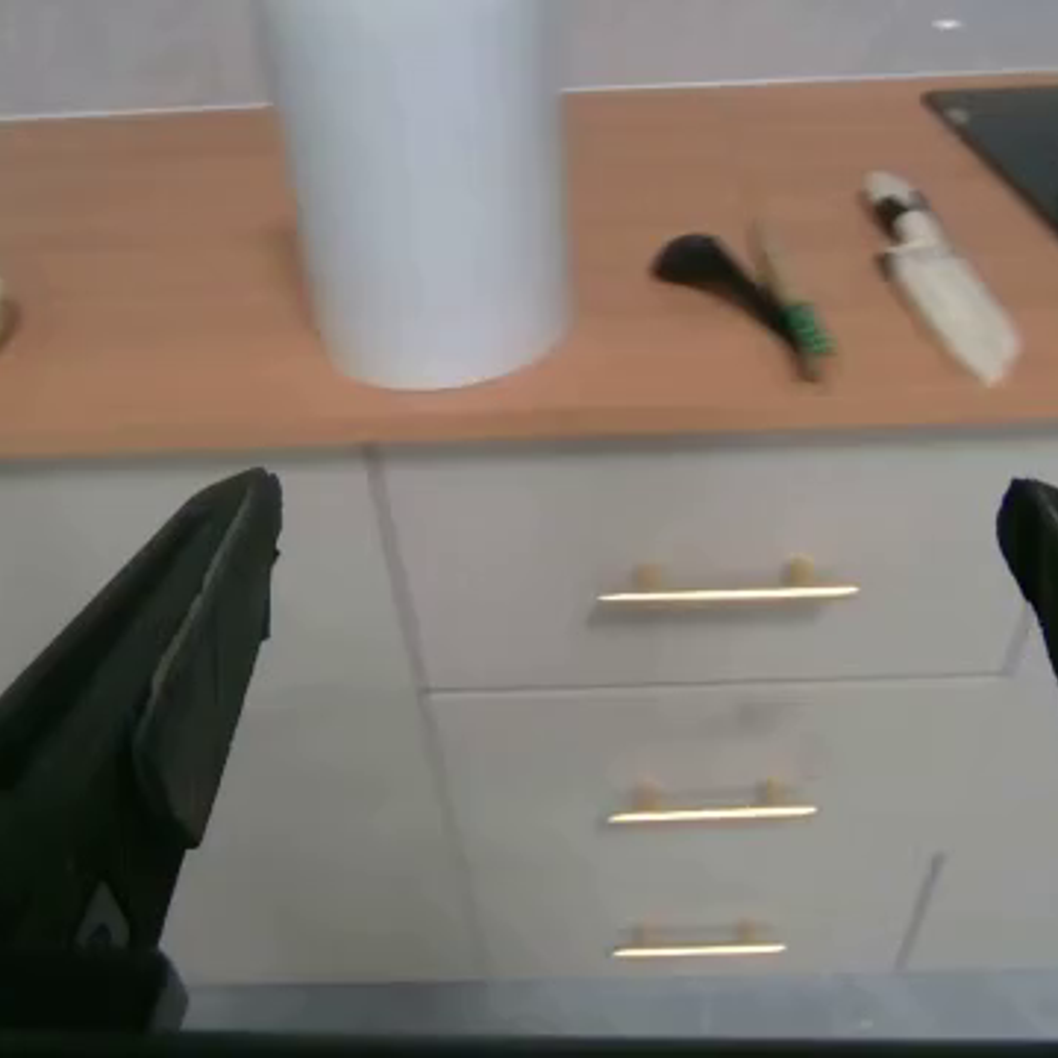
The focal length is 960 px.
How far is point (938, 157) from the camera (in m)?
0.700
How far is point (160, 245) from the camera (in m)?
0.626
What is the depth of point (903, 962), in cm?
85.4
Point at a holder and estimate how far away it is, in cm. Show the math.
Pixel: (409, 177)
Edge pixels: (297, 198), (564, 182)
Apparent size = sqrt((564 - 297)**2 + (198 - 182)**2) = 267 px
True size ~ 12.3 cm
Depth = focal length * true size / apparent size = 960 * 12.3 / 267 = 44.2 cm
